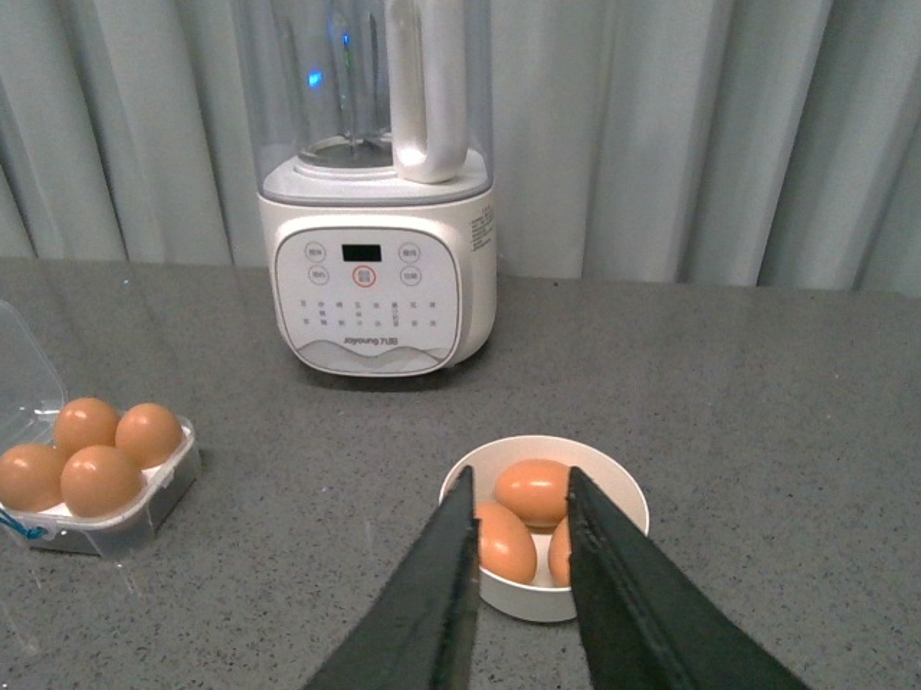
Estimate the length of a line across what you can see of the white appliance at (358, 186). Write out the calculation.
Actual span ≈ 18.5 cm
Edges: (259, 190), (491, 182)
Span in pixels = √((491 - 259)² + (190 - 182)²) = 232 px
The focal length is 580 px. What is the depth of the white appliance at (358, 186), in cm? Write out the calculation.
Distance from the camera = focal length × actual span / span in pixels = 580 × 18.5 / 232 = 46.2 cm
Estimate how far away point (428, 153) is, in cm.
43.2
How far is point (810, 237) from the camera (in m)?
0.700
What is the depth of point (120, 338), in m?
0.606
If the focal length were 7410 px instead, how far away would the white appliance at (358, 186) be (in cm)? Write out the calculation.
Distance from the camera = focal length × actual span / span in pixels = 7410 × 18.5 / 232 = 590.9 cm
